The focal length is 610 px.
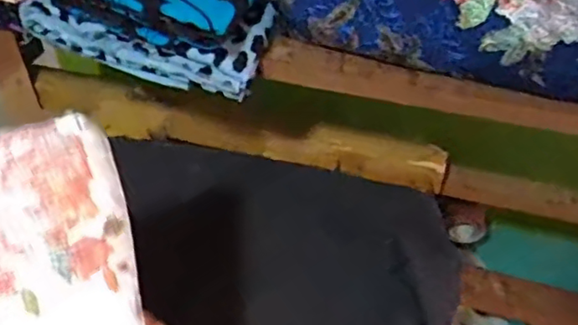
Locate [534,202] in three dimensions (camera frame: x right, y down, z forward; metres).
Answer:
(0.275, 0.044, 0.716)

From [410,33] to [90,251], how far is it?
0.915 feet

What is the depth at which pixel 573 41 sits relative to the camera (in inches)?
16.65

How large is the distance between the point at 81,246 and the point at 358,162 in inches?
17.30

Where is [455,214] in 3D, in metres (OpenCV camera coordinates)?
(0.223, 0.070, 0.852)

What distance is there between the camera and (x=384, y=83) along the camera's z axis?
1.597 ft

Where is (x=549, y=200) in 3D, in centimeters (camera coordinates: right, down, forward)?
(28.8, 4.1, 70.6)

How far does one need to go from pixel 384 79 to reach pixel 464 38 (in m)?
0.07

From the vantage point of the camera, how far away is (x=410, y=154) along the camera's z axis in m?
0.71

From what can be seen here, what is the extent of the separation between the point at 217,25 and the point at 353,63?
0.12 meters

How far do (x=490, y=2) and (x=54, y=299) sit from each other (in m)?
0.34

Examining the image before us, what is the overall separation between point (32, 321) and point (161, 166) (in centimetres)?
41.9

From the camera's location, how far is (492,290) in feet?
2.04

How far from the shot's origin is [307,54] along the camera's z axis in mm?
508

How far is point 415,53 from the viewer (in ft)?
1.54

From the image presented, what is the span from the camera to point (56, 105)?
0.81 metres

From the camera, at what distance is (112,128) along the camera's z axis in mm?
778

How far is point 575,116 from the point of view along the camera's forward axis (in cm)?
45.7
